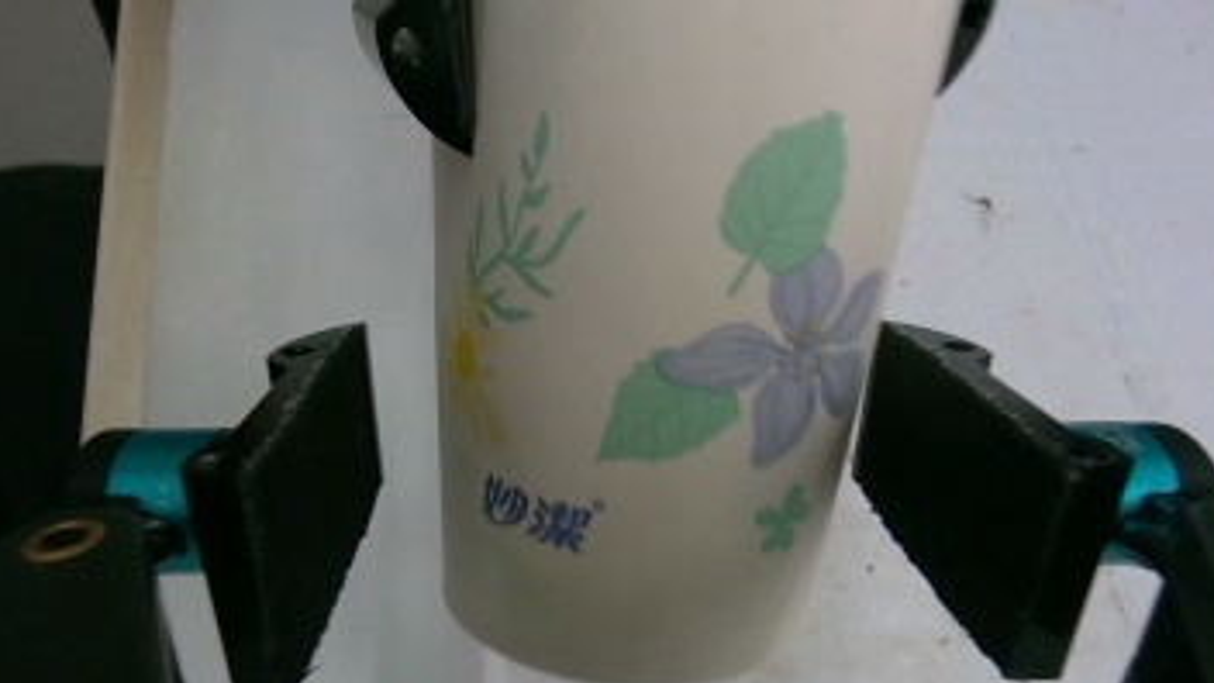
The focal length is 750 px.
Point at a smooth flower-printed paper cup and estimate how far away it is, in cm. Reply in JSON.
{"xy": [674, 198], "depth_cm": 6.4}
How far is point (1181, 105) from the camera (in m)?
0.301
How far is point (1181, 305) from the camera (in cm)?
26.3
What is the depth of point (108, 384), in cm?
17.7
